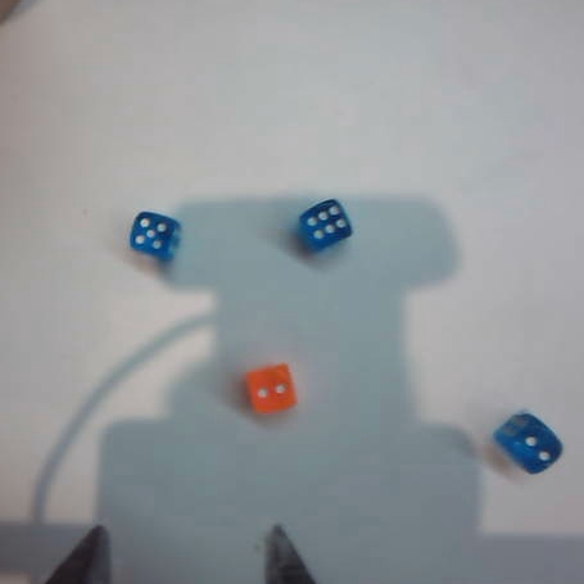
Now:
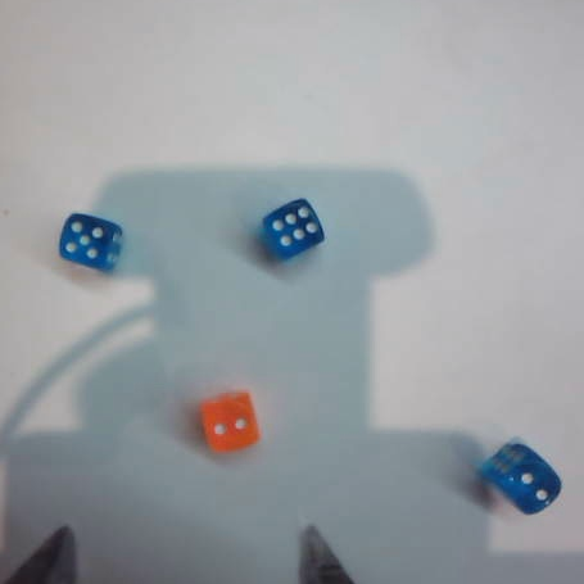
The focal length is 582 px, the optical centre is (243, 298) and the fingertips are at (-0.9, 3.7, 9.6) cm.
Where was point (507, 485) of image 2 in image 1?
[513, 448]
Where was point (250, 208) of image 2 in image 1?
[289, 210]
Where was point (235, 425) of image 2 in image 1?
[276, 390]
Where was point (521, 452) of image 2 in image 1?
[527, 420]
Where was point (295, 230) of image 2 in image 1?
[327, 225]
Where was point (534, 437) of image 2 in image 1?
[540, 411]
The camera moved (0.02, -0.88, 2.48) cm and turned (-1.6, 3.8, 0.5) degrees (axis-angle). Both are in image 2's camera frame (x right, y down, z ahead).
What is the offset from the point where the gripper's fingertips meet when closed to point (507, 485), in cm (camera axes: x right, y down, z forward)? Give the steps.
Same point in image 1: (513, 448)
Lens distortion: small
Without the rotation = (513, 448) rotated by (1.6, -3.8, -0.5) degrees = (467, 425)
Disparity in y = 425 − 485 = -60 px
Pixels from centre = 425 − 298 = 127 px
Depth = (focal length × move down − pixels from centre × move ahead) / disparity = (582 × (-0.88) − 127 × 2.48) / (-60) = (-512.16 − 314.96) / (-60) = -827.12 / (-60) = 13.8 cm
Right of the camera = (x − centre x) × depth / focal length = (507 − 243) × 13.8 / 582 = 6.3 cm
Down from the camera = (y − centre y) × depth / focal length = (485 − 298) × 13.8 / 582 = 4.4 cm
From the fingertips = (right, down, depth) − fingertips = (6.3, 4.4, 13.8) − (-0.9, 3.7, 9.6) = (7.2, 0.7, 4.2) cm
Between the fingers? no
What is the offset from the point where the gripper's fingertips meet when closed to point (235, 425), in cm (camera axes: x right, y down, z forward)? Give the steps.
Same point in image 1: (276, 390)
Lens distortion: small
Without the rotation = (276, 390) rotated by (1.6, -3.8, -0.5) degrees = (238, 373)
Disparity in y = 373 − 425 = -52 px
Pixels from centre = 373 − 298 = 75 px
Depth = (focal length × move down − pixels from centre × move ahead) / disparity = (582 × (-0.88) − 75 × 2.48) / (-52) = (-512.16 − 186) / (-52) = -698.16 / (-52) = 13.4 cm
Right of the camera = (x − centre x) × depth / focal length = (235 − 243) × 13.4 / 582 = -0.2 cm
Down from the camera = (y − centre y) × depth / focal length = (425 − 298) × 13.4 / 582 = 2.9 cm
From the fingertips = (right, down, depth) − fingertips = (-0.2, 2.9, 13.4) − (-0.9, 3.7, 9.6) = (0.7, -0.8, 3.8) cm
Between the fingers? no
